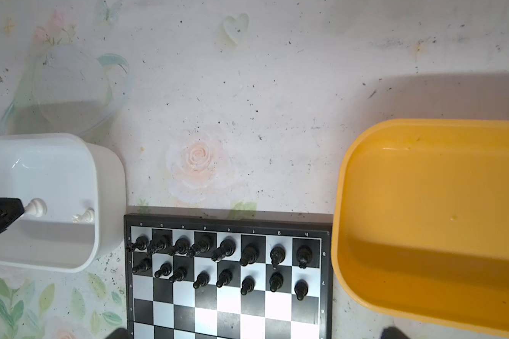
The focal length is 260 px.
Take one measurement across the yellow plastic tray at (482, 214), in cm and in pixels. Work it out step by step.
True size ~ 16.3 cm
Opposite edges: (479, 330), (484, 121)
Size in pixels = sqrt((484 - 479)**2 + (330 - 121)**2) = 209 px
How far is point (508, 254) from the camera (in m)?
0.260
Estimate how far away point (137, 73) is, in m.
0.358
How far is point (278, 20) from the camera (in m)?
0.306
